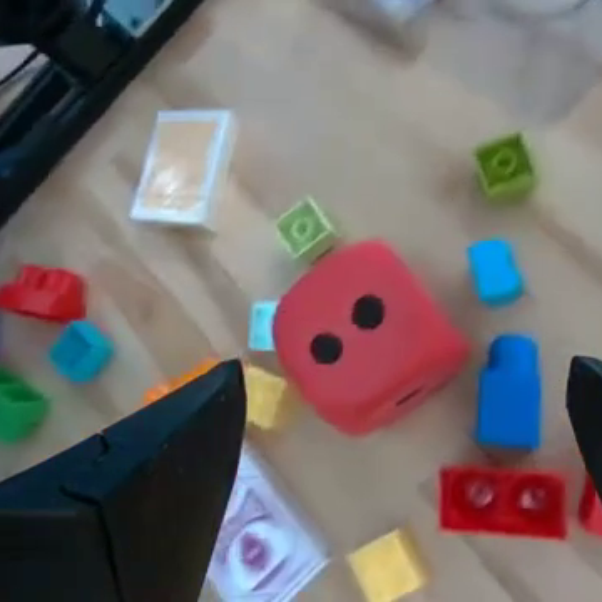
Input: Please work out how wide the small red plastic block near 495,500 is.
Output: 0.03 meters.
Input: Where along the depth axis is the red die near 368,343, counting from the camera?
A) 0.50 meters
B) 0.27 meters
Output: B
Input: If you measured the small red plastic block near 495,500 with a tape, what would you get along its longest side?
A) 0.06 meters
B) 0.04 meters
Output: A
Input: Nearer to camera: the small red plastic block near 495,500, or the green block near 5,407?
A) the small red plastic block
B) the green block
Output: A
